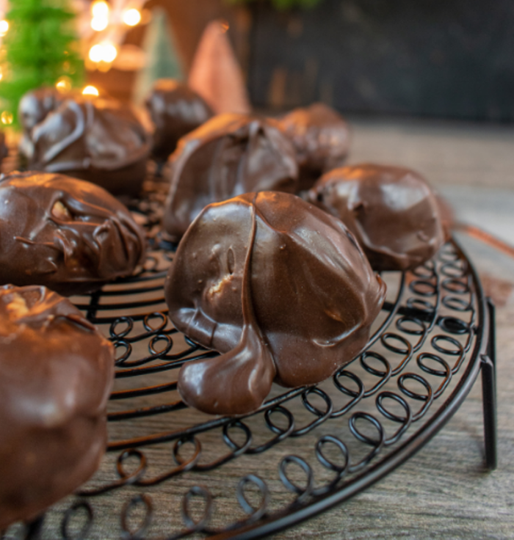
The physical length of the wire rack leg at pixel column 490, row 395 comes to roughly 3.3 centimetres.
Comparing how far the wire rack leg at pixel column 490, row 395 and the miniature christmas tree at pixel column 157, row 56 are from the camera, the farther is the miniature christmas tree.
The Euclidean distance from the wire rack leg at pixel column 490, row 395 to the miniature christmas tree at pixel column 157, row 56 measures 29.7 centimetres.
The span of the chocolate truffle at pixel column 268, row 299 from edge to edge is 3.8 centimetres.
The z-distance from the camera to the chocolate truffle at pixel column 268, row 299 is 13.8 centimetres.
